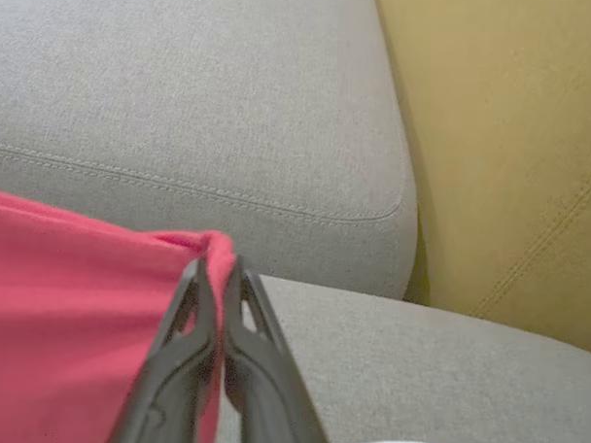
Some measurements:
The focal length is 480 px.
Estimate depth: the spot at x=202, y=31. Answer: Depth: 0.509 m.
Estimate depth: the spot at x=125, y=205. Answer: Depth: 0.370 m.
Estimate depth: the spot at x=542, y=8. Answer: Depth: 0.410 m.
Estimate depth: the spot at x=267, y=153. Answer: Depth: 0.404 m.
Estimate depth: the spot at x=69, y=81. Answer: Depth: 0.400 m.
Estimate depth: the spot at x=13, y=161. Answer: Depth: 0.356 m.
